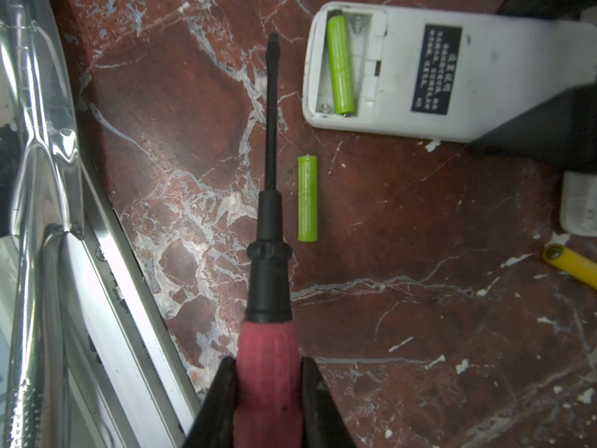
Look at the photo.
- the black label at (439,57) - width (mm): 17
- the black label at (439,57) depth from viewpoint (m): 0.127
